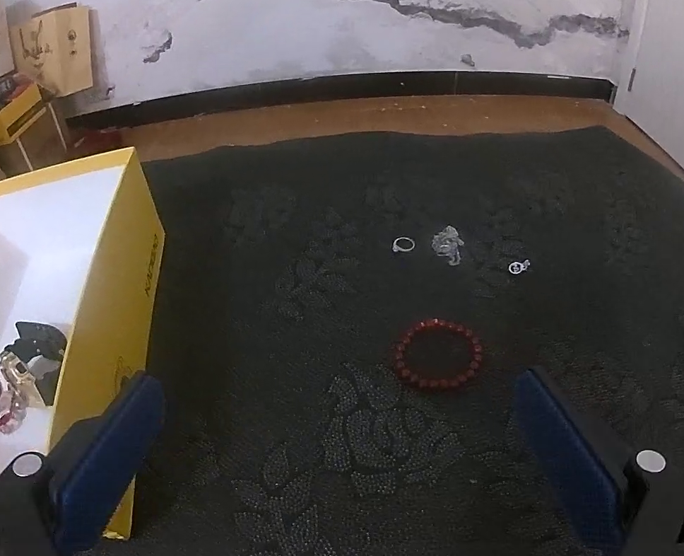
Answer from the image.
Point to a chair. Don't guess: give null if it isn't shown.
null
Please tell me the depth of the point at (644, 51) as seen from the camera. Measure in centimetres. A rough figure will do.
about 132 centimetres
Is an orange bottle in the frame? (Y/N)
N
